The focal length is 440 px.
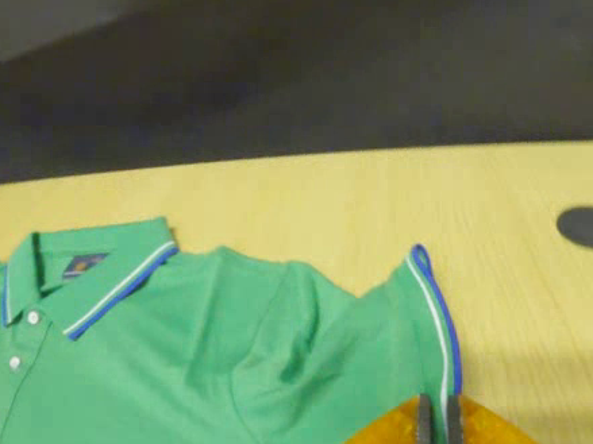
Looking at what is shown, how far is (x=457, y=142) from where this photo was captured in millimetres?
382

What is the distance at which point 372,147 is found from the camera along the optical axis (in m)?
0.411

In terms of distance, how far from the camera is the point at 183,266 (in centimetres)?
28.9

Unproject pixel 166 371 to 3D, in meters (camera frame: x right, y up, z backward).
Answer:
(-0.074, -0.087, -0.210)

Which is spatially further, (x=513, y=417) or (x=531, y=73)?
(x=531, y=73)

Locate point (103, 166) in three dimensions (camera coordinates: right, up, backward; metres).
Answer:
(-0.259, 0.076, -0.519)

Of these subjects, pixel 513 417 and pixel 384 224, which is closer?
pixel 513 417

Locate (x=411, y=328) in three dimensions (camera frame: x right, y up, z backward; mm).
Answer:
(51, -56, -189)

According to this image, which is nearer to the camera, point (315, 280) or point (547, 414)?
point (547, 414)

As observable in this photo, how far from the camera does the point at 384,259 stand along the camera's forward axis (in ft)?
0.855

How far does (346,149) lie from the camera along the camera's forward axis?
42.1 centimetres

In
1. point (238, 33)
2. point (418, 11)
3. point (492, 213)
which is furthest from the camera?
point (238, 33)

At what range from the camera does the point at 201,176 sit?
16.55 inches

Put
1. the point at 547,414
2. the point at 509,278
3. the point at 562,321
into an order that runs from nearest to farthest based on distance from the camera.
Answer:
1. the point at 547,414
2. the point at 562,321
3. the point at 509,278

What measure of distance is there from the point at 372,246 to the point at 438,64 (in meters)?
0.196

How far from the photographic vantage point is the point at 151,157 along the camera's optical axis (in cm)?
49.1

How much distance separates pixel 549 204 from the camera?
27.1cm

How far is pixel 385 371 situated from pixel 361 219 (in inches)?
5.81

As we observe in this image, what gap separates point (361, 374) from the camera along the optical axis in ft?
0.600

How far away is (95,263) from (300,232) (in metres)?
0.164

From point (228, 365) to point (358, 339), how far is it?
7.0 cm

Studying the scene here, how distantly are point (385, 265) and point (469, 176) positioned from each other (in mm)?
133

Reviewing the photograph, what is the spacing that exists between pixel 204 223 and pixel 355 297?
159 millimetres
